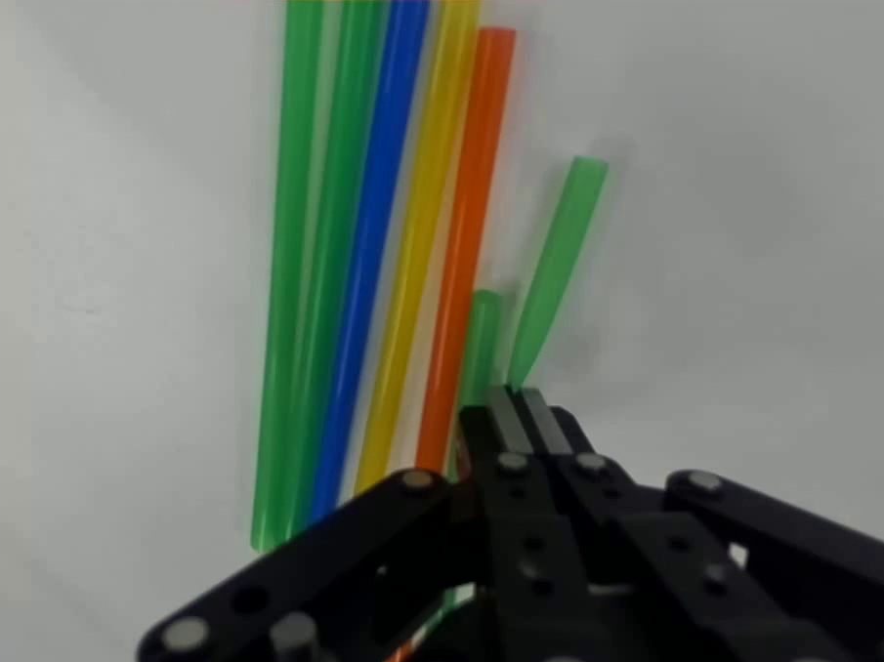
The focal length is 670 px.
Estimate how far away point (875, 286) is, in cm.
14.6
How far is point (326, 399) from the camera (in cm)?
18.1
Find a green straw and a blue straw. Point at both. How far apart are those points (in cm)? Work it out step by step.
Green straw: at (588, 173), depth ≈ 14.2 cm
Blue straw: at (388, 156), depth ≈ 14.8 cm
Difference across the image ≈ 4.3 cm
Depth difference = 14.8 − 14.2 = 0.6 cm
Distance = √(difference across the image² + depth difference²) = √(4.3² + 0.6²) = 4.3 cm
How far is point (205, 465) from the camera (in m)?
0.204
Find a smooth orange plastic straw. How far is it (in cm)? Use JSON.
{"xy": [496, 39], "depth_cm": 13.3}
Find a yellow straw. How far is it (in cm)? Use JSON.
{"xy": [441, 129], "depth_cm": 14.4}
